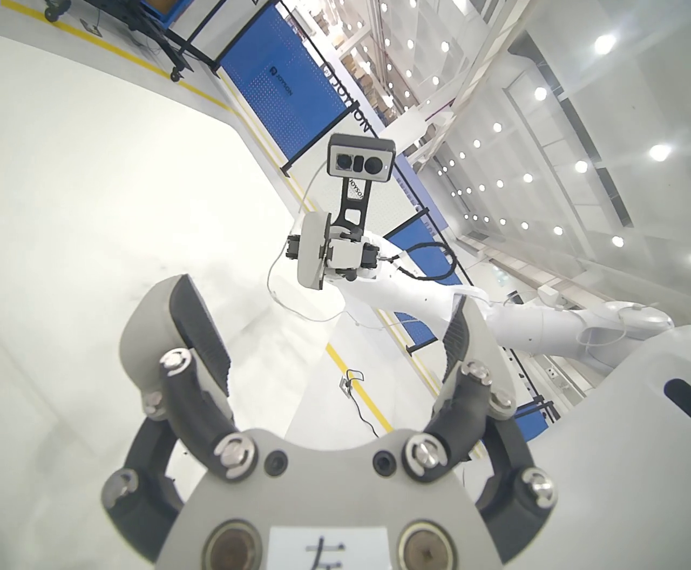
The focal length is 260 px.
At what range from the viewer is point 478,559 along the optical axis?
4.5cm

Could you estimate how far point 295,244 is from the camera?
0.244 m

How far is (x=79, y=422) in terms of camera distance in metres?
0.173

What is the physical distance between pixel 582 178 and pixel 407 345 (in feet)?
13.970

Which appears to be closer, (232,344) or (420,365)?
(232,344)

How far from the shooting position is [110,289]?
236 millimetres

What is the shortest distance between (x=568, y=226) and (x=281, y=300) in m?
6.857

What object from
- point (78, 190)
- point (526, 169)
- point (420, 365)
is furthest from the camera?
point (526, 169)

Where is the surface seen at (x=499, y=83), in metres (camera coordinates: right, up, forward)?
(2.967, 3.649, 4.402)

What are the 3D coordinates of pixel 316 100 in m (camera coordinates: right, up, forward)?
(-0.223, 2.101, 2.874)

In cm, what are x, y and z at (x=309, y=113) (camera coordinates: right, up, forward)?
(-30.8, 199.3, 293.3)

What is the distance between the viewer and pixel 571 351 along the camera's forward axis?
1.310ft

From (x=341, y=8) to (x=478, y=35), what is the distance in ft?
8.185

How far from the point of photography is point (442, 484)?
0.184 feet

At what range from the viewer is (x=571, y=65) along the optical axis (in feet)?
10.399

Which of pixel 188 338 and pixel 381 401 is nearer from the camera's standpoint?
pixel 188 338

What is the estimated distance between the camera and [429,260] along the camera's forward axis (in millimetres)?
3089

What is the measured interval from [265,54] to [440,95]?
12.596 feet

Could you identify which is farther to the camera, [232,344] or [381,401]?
[381,401]

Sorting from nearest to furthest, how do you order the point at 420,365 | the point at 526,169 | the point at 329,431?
the point at 329,431 < the point at 420,365 < the point at 526,169

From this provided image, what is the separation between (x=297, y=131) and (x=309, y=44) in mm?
896

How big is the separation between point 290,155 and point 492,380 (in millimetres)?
3540

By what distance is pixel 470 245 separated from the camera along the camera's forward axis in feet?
20.667
